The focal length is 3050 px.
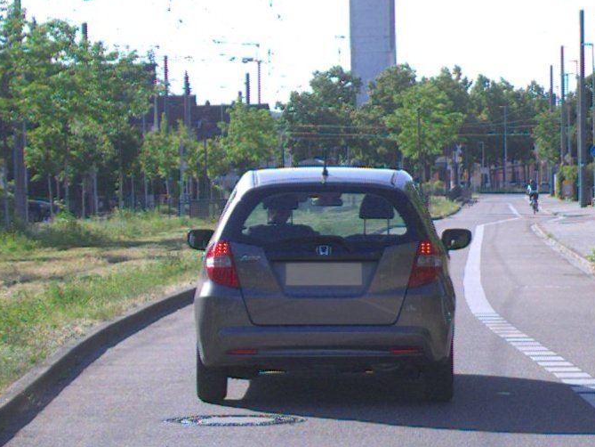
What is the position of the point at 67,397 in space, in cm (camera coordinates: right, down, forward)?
(-148, 111, 1970)

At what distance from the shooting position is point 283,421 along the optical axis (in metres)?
18.2

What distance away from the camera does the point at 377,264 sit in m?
18.4

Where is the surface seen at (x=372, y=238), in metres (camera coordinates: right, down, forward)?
(0.45, 0.09, 18.58)

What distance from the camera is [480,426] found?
1782cm

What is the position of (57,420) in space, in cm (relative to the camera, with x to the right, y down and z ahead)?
(-143, 117, 1828)

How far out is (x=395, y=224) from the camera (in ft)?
66.0

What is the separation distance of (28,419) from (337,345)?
6.70 feet

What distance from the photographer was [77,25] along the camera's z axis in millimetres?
78883

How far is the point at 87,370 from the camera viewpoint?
72.2ft

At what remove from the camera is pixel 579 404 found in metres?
19.6

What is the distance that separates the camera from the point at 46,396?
61.5ft

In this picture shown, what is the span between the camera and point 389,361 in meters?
18.5
